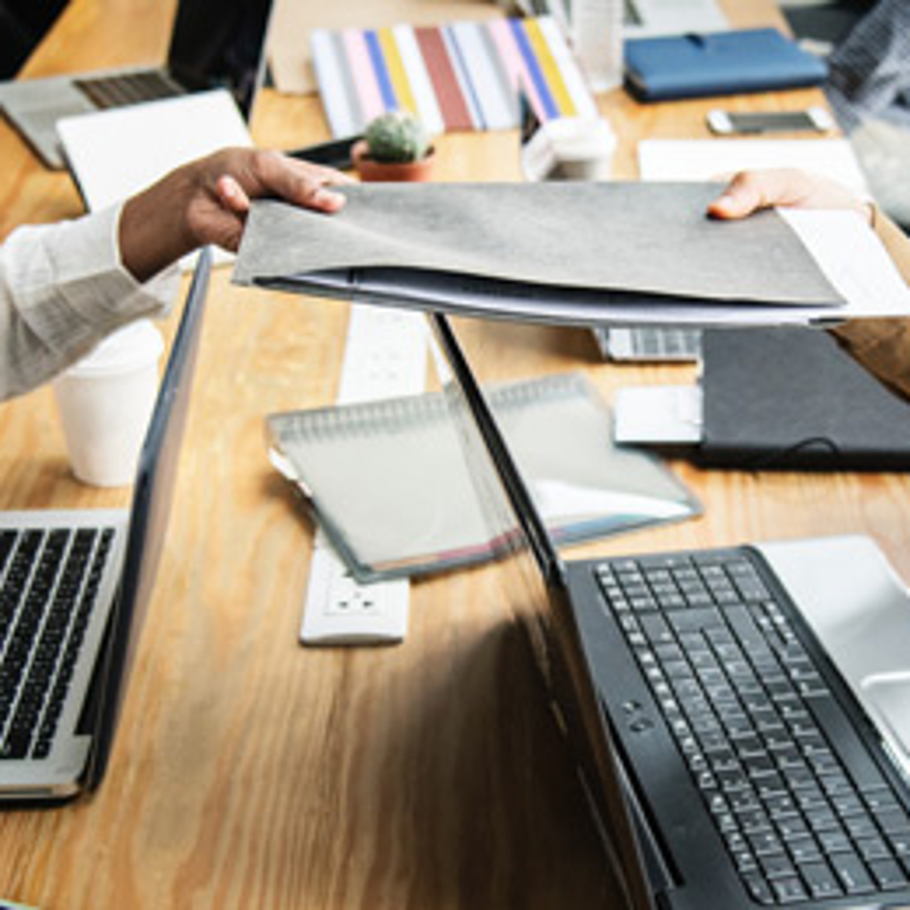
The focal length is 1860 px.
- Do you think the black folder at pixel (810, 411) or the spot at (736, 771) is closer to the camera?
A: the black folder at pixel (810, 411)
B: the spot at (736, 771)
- B: the spot at (736, 771)
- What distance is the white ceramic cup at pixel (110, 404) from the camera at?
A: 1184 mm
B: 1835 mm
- A: 1184 mm
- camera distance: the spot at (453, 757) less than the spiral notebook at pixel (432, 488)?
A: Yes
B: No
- A: Yes
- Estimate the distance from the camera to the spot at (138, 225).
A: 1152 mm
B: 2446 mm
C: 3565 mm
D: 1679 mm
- A: 1152 mm
